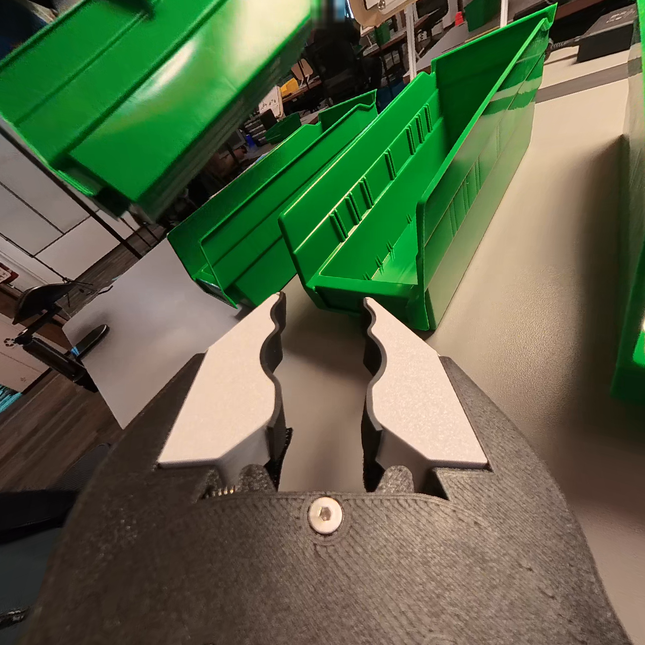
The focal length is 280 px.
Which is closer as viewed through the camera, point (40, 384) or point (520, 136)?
point (520, 136)

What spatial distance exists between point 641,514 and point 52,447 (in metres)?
2.944

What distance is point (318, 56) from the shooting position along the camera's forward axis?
10.715 ft

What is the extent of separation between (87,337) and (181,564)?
2.047ft

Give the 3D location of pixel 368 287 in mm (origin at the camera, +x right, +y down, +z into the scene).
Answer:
(30, -23, 183)

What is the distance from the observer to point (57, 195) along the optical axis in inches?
198.51

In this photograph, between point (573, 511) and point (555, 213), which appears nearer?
point (573, 511)

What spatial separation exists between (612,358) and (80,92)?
1.232ft

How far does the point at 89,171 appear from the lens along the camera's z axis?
0.214m

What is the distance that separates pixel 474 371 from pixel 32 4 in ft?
1.354

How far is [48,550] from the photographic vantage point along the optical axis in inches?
11.66

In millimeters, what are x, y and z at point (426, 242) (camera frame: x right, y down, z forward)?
(52, -40, 139)

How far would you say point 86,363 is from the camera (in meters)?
0.459

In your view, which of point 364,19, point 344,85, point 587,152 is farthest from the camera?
point 344,85

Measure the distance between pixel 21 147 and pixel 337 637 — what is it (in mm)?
3937

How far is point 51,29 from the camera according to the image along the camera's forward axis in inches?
7.68

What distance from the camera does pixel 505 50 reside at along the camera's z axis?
260 mm

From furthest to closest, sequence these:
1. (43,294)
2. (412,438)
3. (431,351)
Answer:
1. (43,294)
2. (431,351)
3. (412,438)

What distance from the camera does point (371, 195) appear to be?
9.77 inches

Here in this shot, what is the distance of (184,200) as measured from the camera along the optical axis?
3.100m

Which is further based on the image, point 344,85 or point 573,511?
point 344,85

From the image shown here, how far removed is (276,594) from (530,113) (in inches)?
14.91

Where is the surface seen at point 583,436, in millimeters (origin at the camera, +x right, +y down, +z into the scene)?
(119, 52, 127)
